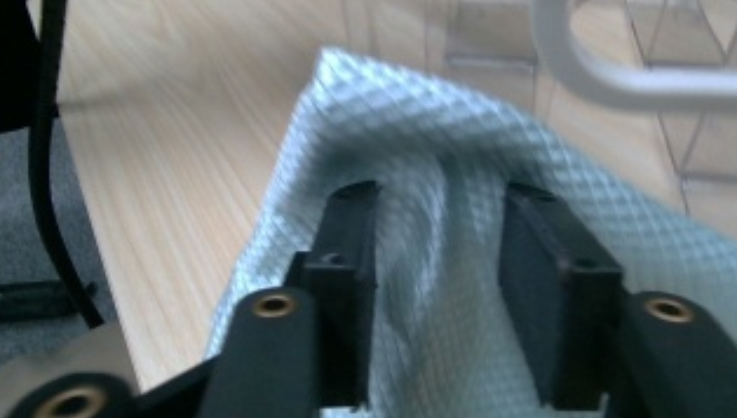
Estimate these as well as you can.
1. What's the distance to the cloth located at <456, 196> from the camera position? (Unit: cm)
The camera is 9.8 centimeters from the cloth located at <456, 196>.
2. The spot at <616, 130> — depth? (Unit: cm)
Approximately 22.6 centimeters.
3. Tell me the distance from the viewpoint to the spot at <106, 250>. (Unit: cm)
That's 20.4 centimeters.
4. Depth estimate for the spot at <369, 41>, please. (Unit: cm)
Maybe 29.7 centimeters.
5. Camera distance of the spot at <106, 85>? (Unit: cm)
Roughly 28.9 centimeters from the viewpoint.
